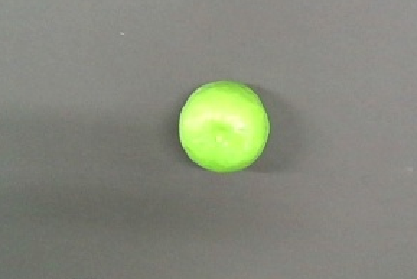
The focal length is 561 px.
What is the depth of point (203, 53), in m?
0.505
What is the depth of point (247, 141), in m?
0.457
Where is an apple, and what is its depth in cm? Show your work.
Location: (225, 126)
Edges: (177, 126), (270, 126)
Size in the image = 270 - 177 = 93 px
Actual size ≈ 7.7 cm
Depth = focal length × actual size / size in the image = 561 × 7.7 / 93 = 46.4 cm
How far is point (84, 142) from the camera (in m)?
0.525
